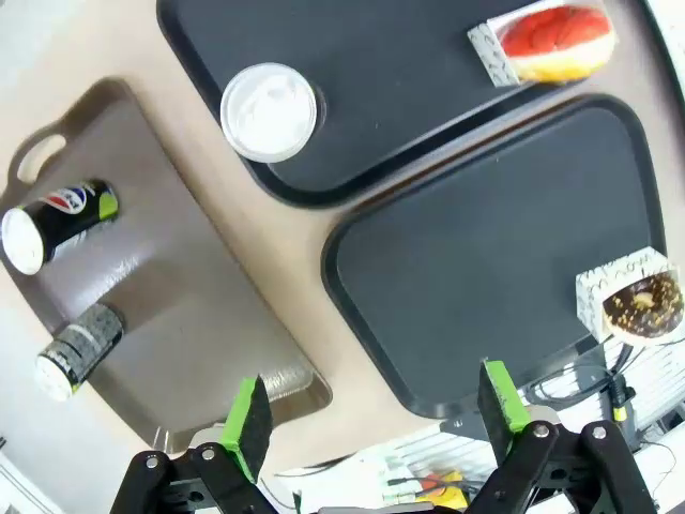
Query: Can you estimate how far pixel (75, 334) is from pixel (672, 166)? Report lengths in cm. Answer in a sentence.
Result: Taking depth into account, pixel (672, 166) and pixel (75, 334) are 63.2 centimeters apart.
Query: Guess how far pixel (669, 353) is from the lens. Report lengths in cm. Answer in a sentence.
Result: The range from the camera to pixel (669, 353) is 58.1 centimeters.
Query: When you look at this picture and think about how far things are from the camera, which would you say is nearer, pixel (353, 471) or pixel (184, 193)? Answer in a sentence.
Result: Out of pixel (353, 471) and pixel (184, 193), closest to the camera is pixel (184, 193).
Query: Depth-wise, which is further back, pixel (293, 475) or pixel (370, 162)? Answer in a sentence.
Result: From the camera's viewpoint, the farther of pixel (293, 475) and pixel (370, 162) is pixel (293, 475).
Query: How far is it from pixel (669, 353) over to pixel (293, 475)? Report lengths in cm. Answer in a sentence.
Result: In the real scene, pixel (669, 353) and pixel (293, 475) are separated by 78.0 centimeters, point to point.
Query: Estimate the distance from the camera to pixel (75, 334). Report lengths in cm. Answer in a sentence.
Result: The camera sees pixel (75, 334) at a depth of 30.6 centimeters.
